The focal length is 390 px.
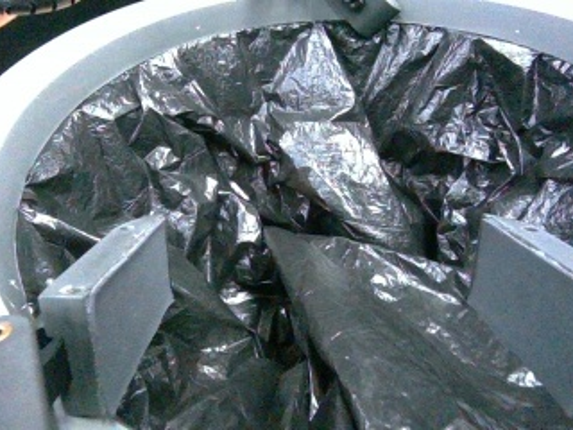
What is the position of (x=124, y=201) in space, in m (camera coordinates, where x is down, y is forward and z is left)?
(-0.006, 0.183, 0.076)

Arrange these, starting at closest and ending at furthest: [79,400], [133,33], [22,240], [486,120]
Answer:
[79,400] → [22,240] → [133,33] → [486,120]

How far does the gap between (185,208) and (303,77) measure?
0.343 ft

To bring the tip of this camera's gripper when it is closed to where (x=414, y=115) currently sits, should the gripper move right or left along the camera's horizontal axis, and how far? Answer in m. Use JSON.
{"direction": "right", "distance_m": 0.066}

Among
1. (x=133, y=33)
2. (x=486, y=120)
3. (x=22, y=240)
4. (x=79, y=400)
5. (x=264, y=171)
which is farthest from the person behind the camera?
(x=264, y=171)

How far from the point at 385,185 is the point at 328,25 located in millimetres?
100

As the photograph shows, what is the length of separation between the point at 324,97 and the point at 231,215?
89 millimetres

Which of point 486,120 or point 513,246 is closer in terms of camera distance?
point 513,246

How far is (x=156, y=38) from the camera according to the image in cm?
19.4

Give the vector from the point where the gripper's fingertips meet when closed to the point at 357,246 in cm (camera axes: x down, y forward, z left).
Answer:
(0.9, 8.4, -2.7)

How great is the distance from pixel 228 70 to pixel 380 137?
0.326 ft

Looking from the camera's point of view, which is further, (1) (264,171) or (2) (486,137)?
(1) (264,171)

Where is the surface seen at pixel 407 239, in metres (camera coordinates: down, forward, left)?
(0.014, 0.232, -0.072)

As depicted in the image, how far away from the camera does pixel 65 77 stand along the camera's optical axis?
0.16 m

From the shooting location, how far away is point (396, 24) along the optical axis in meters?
0.22

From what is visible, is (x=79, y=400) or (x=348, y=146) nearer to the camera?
(x=79, y=400)

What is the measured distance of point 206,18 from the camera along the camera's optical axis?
0.21 meters

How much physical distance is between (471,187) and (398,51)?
3.51 inches

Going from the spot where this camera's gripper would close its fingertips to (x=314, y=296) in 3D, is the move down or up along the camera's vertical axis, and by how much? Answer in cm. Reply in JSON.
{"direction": "down", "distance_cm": 2.7}

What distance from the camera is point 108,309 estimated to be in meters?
0.07

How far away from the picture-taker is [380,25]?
222 mm

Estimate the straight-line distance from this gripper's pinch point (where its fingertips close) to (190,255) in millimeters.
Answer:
113

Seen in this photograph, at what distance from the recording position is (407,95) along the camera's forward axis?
0.23 m

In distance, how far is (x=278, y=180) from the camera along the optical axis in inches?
9.65

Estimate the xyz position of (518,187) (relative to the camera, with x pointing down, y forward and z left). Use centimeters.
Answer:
(-1.4, 19.8, -11.8)

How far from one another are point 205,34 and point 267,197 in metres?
0.10

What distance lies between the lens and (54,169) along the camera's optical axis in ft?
0.50
